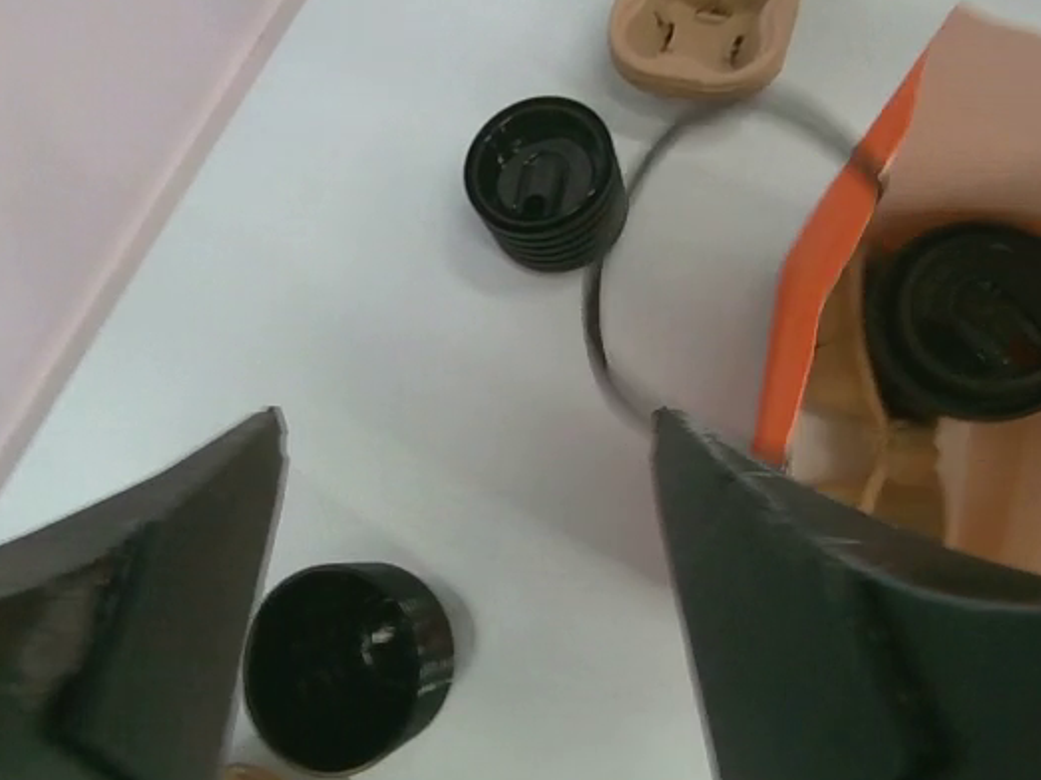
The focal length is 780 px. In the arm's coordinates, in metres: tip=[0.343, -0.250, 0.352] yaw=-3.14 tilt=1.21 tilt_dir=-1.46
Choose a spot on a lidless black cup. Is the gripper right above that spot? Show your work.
Lidless black cup: at (351, 641)
Spot straight below the gripper: (630, 536)
Offset right in the picture ≈ -0.147 m
Offset up in the picture ≈ -0.057 m
Picture right, in the arm's axes = (cos(yaw), sin(yaw)) = (cos(-3.14), sin(-3.14)) = (-1.000, -0.002)
Picture up, in the arm's axes = (-sin(yaw), cos(yaw)) = (0.002, -1.000)
Move = offset right · picture right + offset up · picture up = -0.147 · (-1.000, -0.002) + (-0.057) · (0.002, -1.000) = (0.147, 0.057) m
New position = tip + move = (0.343, -0.250) + (0.147, 0.057) = (0.490, -0.193) m
Length of the move = √(0.147² + 0.057²) = 0.158 m
Lined up (within 0.02 m)? 0.158 ≥ 0.02, so no
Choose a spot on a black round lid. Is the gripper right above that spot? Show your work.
Black round lid: at (982, 317)
Spot straight below the gripper: (630, 536)
Offset right in the picture ≈ 0.167 m
Offset up in the picture ≈ 0.082 m
Picture right, in the arm's axes = (cos(yaw), sin(yaw)) = (cos(-3.14), sin(-3.14)) = (-1.000, -0.002)
Picture up, in the arm's axes = (-sin(yaw), cos(yaw)) = (0.002, -1.000)
Move = offset right · picture right + offset up · picture up = 0.167 · (-1.000, -0.002) + 0.082 · (0.002, -1.000) = (-0.167, -0.082) m
New position = tip + move = (0.343, -0.250) + (-0.167, -0.082) = (0.176, -0.332) m
Length of the move = √((-0.167)² + (-0.082)²) = 0.186 m
Lined up (within 0.02 m)? 0.186 ≥ 0.02, so no
